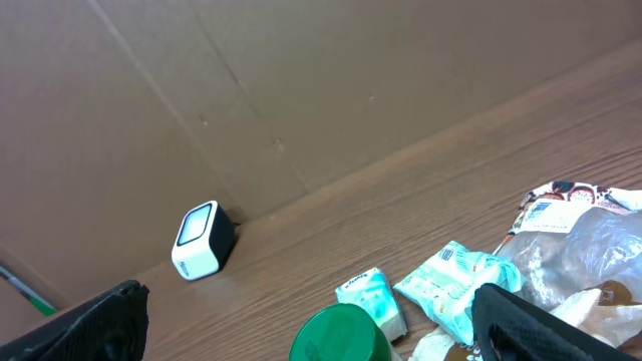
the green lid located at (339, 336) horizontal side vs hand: right
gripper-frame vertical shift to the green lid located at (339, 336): down 0.11 meters
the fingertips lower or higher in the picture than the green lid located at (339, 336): higher
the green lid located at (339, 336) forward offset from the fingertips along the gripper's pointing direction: 0.08 meters
